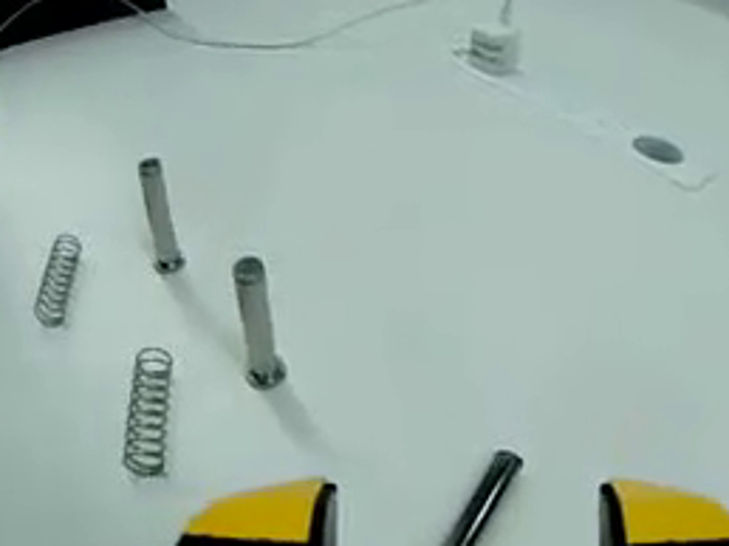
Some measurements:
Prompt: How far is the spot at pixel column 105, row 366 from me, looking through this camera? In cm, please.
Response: approx. 23.9 centimeters

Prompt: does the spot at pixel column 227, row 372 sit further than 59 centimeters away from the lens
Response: no

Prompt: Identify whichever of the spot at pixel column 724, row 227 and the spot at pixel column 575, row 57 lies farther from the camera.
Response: the spot at pixel column 575, row 57

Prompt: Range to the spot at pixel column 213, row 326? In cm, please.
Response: approx. 25.9 centimeters

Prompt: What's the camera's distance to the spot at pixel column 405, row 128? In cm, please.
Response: approx. 40.3 centimeters

